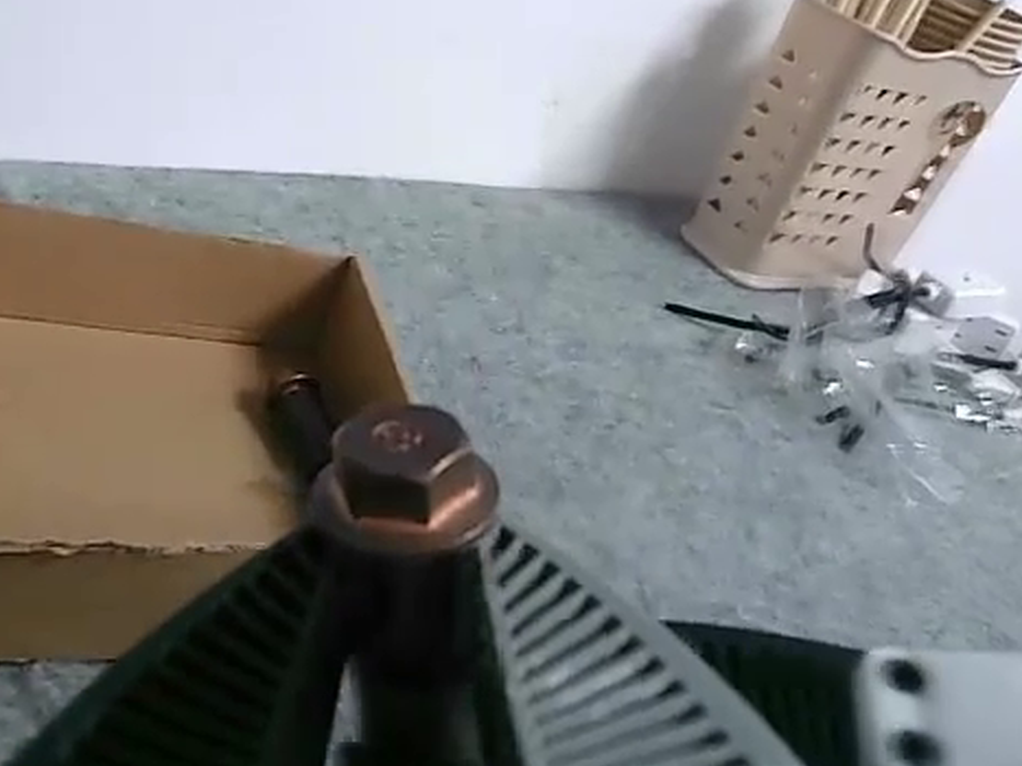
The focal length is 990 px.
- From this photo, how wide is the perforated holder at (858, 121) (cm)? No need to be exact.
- About 13 cm.
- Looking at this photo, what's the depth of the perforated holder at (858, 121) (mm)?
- Looks like 575 mm.
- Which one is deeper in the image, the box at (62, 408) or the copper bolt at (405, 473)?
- My answer is the box.
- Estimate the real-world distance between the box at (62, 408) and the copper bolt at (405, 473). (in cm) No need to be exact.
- Looks like 24 cm.
